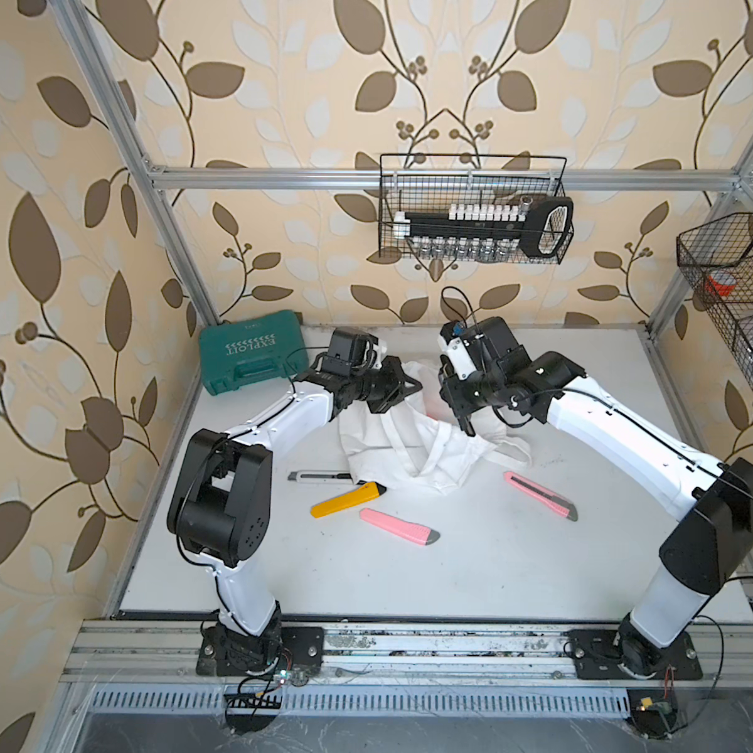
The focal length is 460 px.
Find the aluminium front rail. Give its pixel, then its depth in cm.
(726, 657), 72.0 cm
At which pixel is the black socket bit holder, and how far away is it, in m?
(463, 232), 0.873 m
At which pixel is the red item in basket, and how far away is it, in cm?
(718, 282), 88.8 cm
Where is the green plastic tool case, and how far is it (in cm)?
(262, 347), 111.9 cm
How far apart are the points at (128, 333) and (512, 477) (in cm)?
82.2
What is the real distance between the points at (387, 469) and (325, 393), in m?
0.322
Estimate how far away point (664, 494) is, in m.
0.482
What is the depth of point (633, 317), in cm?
125.0
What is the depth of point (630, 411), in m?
0.524
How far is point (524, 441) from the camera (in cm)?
93.2
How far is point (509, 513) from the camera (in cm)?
90.8
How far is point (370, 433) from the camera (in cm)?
100.7
